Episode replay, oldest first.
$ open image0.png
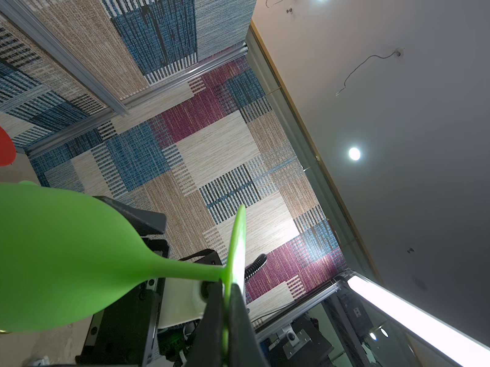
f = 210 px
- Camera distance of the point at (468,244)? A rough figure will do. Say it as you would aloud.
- One thousand six hundred forty-seven millimetres.
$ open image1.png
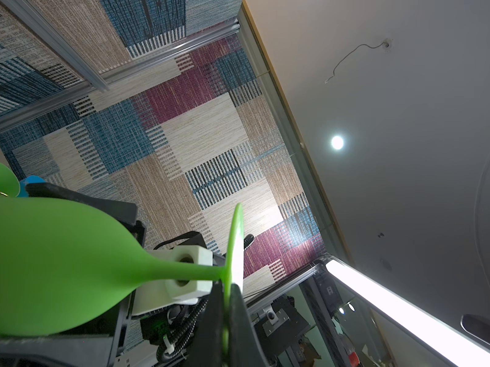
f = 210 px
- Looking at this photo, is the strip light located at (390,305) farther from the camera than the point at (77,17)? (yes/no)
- Yes.
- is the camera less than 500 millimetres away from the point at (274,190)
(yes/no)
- No.
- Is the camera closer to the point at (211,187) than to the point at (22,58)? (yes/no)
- No.
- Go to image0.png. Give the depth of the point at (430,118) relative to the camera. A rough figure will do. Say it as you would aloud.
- One thousand four hundred forty-eight millimetres.
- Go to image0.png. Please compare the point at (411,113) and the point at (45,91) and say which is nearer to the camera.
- The point at (45,91).
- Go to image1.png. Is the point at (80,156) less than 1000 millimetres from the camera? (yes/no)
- Yes.
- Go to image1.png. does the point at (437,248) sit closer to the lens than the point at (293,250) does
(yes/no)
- No.
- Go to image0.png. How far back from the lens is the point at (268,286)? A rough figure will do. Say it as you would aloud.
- Eight hundred eighty-three millimetres.
